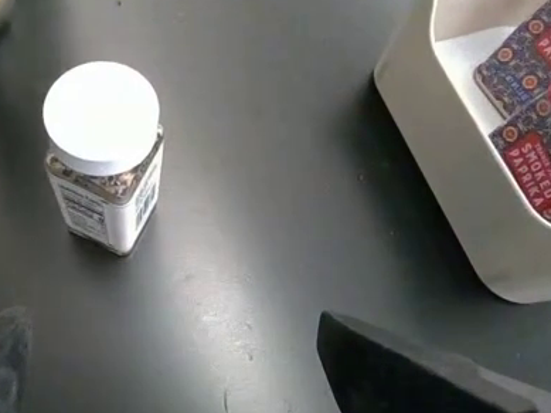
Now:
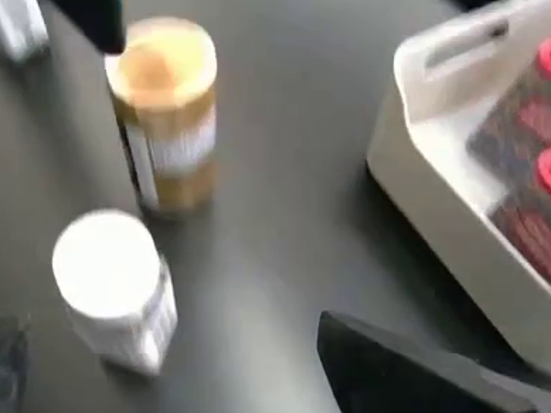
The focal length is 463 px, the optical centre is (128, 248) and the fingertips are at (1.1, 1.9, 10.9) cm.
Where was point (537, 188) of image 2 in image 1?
[545, 114]
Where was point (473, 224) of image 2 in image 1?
[477, 146]
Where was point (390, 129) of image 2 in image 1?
[406, 43]
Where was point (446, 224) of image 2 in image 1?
[444, 146]
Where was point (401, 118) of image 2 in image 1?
[426, 32]
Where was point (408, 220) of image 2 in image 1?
[404, 139]
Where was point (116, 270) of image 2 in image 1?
[111, 123]
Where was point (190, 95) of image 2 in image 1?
out of view
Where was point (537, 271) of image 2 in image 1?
[522, 199]
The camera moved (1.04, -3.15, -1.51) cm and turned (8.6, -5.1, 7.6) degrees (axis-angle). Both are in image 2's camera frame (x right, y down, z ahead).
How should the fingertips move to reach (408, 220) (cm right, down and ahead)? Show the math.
Match in image 1: (404, 139)
Lens distortion: small
With the camera's turn undone = (404, 139) rotated by (-8.6, 5.1, -7.6) degrees = (440, 167)
Parallax in y = 167 - 220 = -53 px
Pixels from centre = 167 - 248 = -81 px
Depth = (focal length * move down - pixels from centre * move ahead) / parallax = (463 * (-3.15) - (-81) * (-1.51)) / (-53) = (-1458.45 - 122.31) / (-53) = -1580.76 / (-53) = 29.8 cm
Right of the camera ~ 18.3 cm
Down from the camera ~ -1.8 cm
Offset = (right, down, depth) - fingertips = (18.3, -1.8, 29.8) - (1.1, 1.9, 10.9) = (17.2, -3.7, 18.9) cm
Between the fingers? no
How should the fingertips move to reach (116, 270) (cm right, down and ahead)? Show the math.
Match in image 1: (111, 123)
Lens distortion: small
With the camera's turn undone = (111, 123) rotated by (-8.6, 5.1, -7.6) degrees = (141, 196)
Parallax in y = 196 - 270 = -74 px
Pixels from centre = 196 - 248 = -52 px
Depth = (focal length * move down - pixels from centre * move ahead) / parallax = (463 * (-3.15) - (-52) * (-1.51)) / (-74) = (-1458.45 - 78.52) / (-74) = -1536.97 / (-74) = 20.8 cm
Right of the camera = (x - centre x) * depth / focal length = (116 - 128) * 20.8 / 463 = -0.5 cm
Down from the camera = (y - centre y) * depth / focal length = (270 - 248) * 20.8 / 463 = 1.0 cm
Offset = (right, down, depth) - fingertips = (-0.5, 1.0, 20.8) - (1.1, 1.9, 10.9) = (-1.6, -0.9, 9.9) cm
Between the fingers? no
